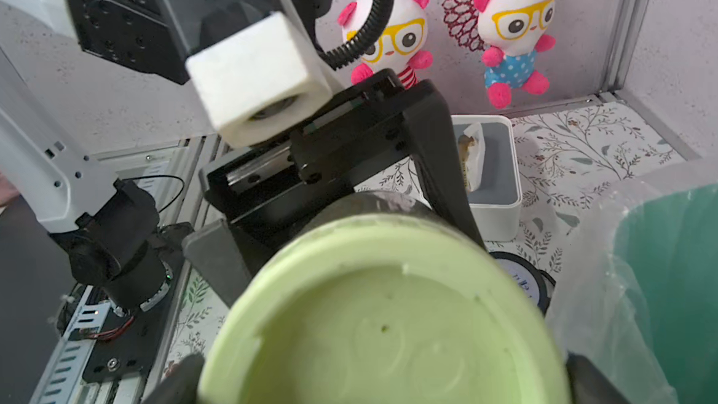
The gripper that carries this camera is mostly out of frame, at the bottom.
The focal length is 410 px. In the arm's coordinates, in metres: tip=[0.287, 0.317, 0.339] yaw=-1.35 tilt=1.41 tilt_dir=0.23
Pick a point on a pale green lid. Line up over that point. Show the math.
Pale green lid: pixel (384, 395)
Spot straight below the gripper: (388, 382)
Gap right in the image: about 0.000 m
Gap up in the image: about -0.008 m
Image right, in the arm's axes = (cos(yaw), sin(yaw)) = (cos(-1.35), sin(-1.35)) = (0.219, -0.976)
Image up, in the arm's axes = (-sin(yaw), cos(yaw)) = (0.976, 0.219)
Move = gap right * image right + gap up * image up = 0.000 * (0.219, -0.976) + (-0.008) * (0.976, 0.219) = (-0.008, -0.002) m
New position = tip + move = (0.287, 0.317) + (-0.008, -0.002) = (0.279, 0.315) m
Distance to move = sqrt((-0.008)^2 + (-0.002)^2) = 0.008 m
Lined up before moving (within 0.02 m)? 0.008 < 0.02, so yes
